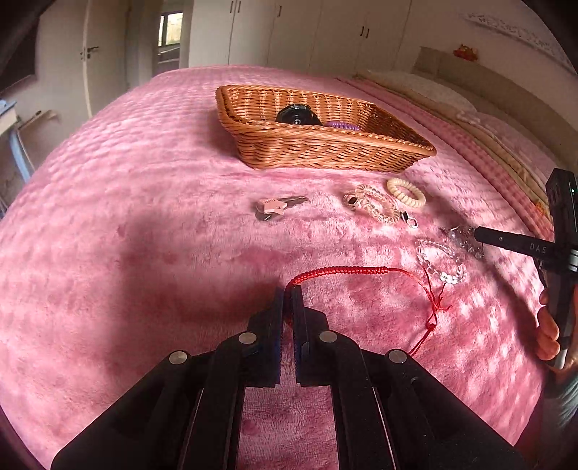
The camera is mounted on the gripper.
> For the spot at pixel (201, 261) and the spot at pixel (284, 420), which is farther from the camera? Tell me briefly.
It would be the spot at pixel (201, 261).
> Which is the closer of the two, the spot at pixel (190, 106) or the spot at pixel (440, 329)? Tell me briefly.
The spot at pixel (440, 329) is closer.
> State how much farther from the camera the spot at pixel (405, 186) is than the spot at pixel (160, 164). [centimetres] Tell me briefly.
Roughly 5.5 centimeters.
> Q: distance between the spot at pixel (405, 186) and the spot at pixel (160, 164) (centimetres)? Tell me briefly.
That's roughly 29.8 centimeters.
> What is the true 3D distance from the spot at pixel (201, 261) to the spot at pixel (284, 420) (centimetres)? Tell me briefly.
Roughly 10.7 centimeters in a straight line.
